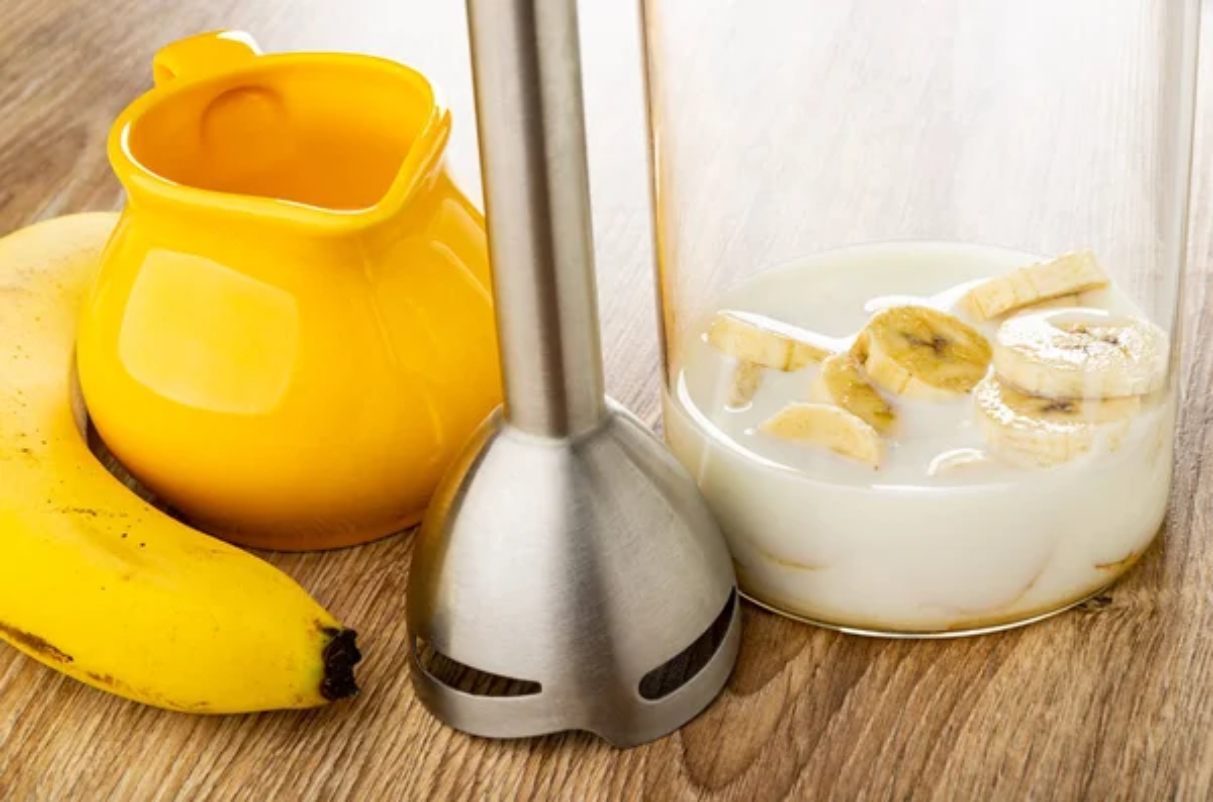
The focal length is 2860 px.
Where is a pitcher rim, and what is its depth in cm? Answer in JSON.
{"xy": [282, 207], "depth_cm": 55.8}
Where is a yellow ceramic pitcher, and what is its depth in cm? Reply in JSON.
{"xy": [290, 295], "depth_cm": 56.7}
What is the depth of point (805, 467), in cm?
55.0
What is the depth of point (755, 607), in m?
0.570
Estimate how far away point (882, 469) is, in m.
0.546
